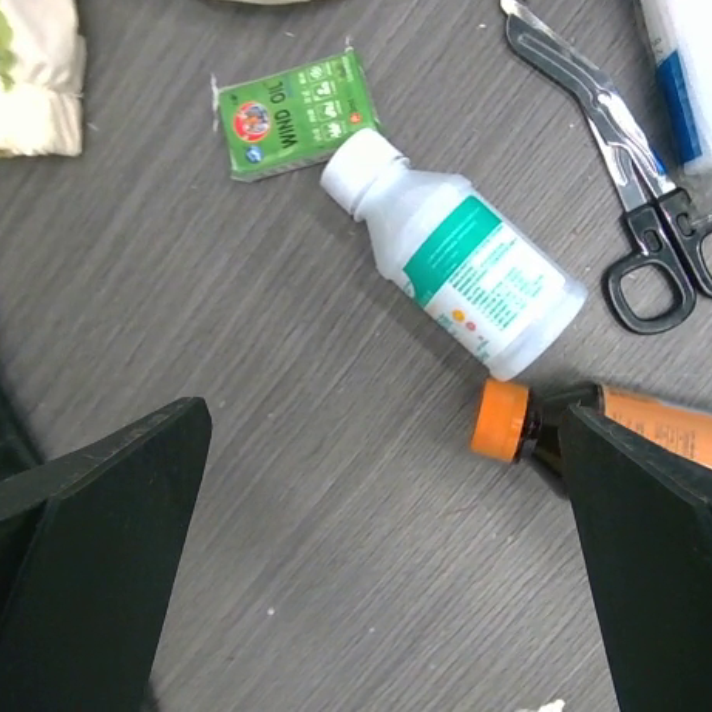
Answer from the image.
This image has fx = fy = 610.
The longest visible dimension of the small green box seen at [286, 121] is 5.7 centimetres.
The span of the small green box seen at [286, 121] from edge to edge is 3.5 centimetres.
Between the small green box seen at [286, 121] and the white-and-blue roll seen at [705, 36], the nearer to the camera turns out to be the white-and-blue roll.
